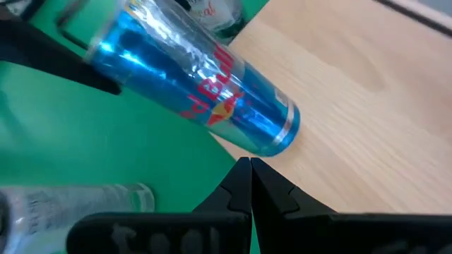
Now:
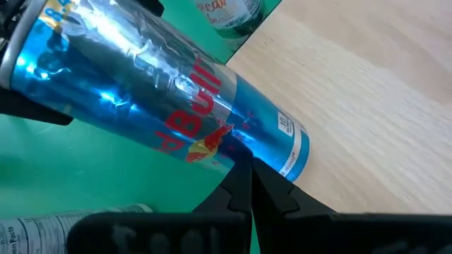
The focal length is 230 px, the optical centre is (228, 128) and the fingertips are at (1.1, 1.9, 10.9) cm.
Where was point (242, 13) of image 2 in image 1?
[228, 20]
